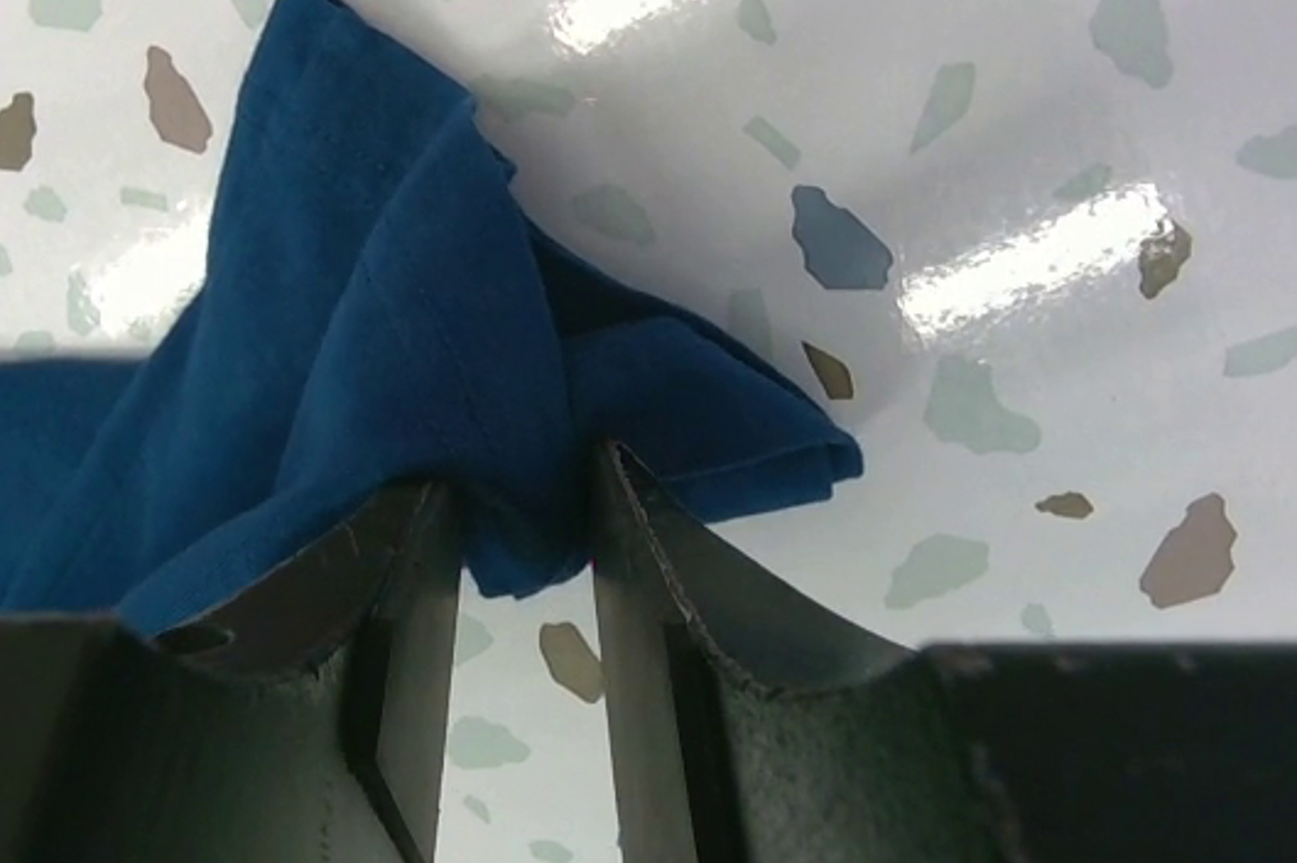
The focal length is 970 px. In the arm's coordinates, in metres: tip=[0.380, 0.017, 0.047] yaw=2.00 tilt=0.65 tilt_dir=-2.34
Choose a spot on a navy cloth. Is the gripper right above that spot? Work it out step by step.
Navy cloth: at (383, 329)
Going straight down, the gripper lands at: (525, 459)
Error right in the picture ≈ -0.024 m
Error up in the picture ≈ 0.020 m
Picture right, in the arm's axes = (cos(yaw), sin(yaw)) = (cos(2.00), sin(2.00)) = (-0.416, 0.909)
Picture up, in the arm's axes = (-sin(yaw), cos(yaw)) = (-0.909, -0.416)
Move = error right × picture right + error up × picture up = -0.024 × (-0.416, 0.909) + 0.020 × (-0.909, -0.416) = (-0.008, -0.030) m
Target = tip + move = (0.380, 0.017) + (-0.008, -0.030) = (0.372, -0.013) m
Distance to move = √((-0.008)² + (-0.030)²) = 0.031 m
Lined up (within 0.02 m)? 0.031 ≥ 0.02, so no
